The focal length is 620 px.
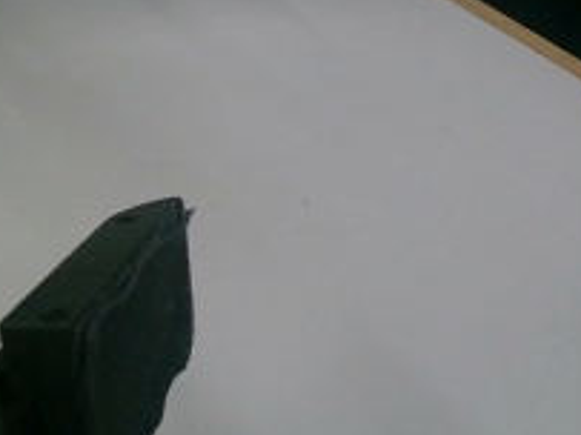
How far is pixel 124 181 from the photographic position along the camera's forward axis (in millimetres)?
249

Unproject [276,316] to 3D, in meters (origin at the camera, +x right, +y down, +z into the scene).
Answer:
(-0.004, 0.033, 0.215)

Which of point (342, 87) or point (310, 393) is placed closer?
point (310, 393)

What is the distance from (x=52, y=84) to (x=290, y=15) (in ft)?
0.558

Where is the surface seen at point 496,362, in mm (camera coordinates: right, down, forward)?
(75, 52, 220)

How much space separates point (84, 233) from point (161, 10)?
7.35 inches

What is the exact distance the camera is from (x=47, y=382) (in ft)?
0.219

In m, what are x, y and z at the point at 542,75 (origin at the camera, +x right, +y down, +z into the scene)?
(0.182, -0.102, 0.429)

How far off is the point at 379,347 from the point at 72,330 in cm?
16.2

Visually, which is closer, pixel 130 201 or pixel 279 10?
pixel 130 201

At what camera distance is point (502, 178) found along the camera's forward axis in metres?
0.312

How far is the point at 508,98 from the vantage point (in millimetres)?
385

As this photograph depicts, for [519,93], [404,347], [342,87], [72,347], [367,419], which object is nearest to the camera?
[72,347]

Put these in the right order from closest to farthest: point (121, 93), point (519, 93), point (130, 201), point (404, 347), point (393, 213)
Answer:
point (404, 347)
point (130, 201)
point (393, 213)
point (121, 93)
point (519, 93)

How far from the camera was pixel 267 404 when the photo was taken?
19.0 centimetres

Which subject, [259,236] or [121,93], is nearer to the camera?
[259,236]

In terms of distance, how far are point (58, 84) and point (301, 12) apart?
0.594 ft

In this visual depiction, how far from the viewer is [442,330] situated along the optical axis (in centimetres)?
22.6

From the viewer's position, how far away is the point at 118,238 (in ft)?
0.276

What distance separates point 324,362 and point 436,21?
13.14 inches

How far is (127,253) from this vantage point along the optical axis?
0.080 meters

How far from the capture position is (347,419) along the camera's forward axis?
0.628 feet

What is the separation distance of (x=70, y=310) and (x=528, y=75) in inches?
16.41
